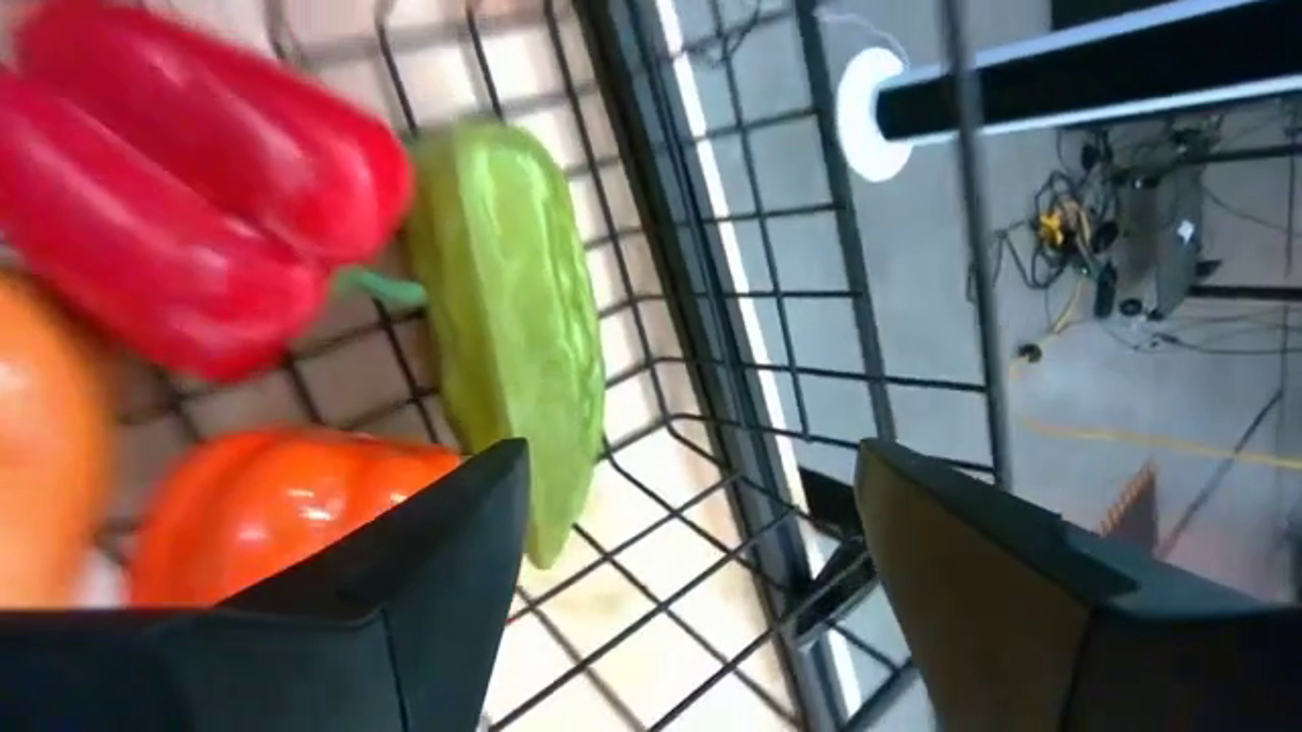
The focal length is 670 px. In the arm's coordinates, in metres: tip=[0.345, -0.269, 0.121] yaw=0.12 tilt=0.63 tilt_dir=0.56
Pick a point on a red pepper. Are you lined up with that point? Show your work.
Red pepper: at (178, 190)
Where the gripper would land if lowered vertically: (515, 404)
Error right in the image ≈ -0.072 m
Error up in the image ≈ 0.049 m
Image right, in the arm's axes = (cos(yaw), sin(yaw)) = (cos(0.12), sin(0.12)) = (0.993, 0.120)
Image up, in the arm's axes = (-sin(yaw), cos(yaw)) = (-0.120, 0.993)
Move = error right × image right + error up × image up = -0.072 × (0.993, 0.120) + 0.049 × (-0.120, 0.993) = (-0.077, 0.040) m
Goal = tip + move = (0.345, -0.269) + (-0.077, 0.040) = (0.268, -0.229) m
Length of the move = √((-0.077)² + 0.040²) = 0.087 m
Lined up (within 0.02 m)? 0.087 ≥ 0.02, so no
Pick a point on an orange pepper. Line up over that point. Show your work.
Orange pepper: at (265, 507)
Where the gripper would land if lowered vertically: (515, 404)
Error right in the image ≈ -0.061 m
Error up in the image ≈ -0.011 m
Image right, in the arm's axes = (cos(yaw), sin(yaw)) = (cos(0.12), sin(0.12)) = (0.993, 0.120)
Image up, in the arm's axes = (-sin(yaw), cos(yaw)) = (-0.120, 0.993)
Move = error right × image right + error up × image up = -0.061 × (0.993, 0.120) + (-0.011) × (-0.120, 0.993) = (-0.059, -0.018) m
Goal = tip + move = (0.345, -0.269) + (-0.059, -0.018) = (0.286, -0.287) m
Length of the move = √((-0.059)² + (-0.018)²) = 0.062 m
Lined up to begin with (within 0.02 m)? 0.062 ≥ 0.02, so no
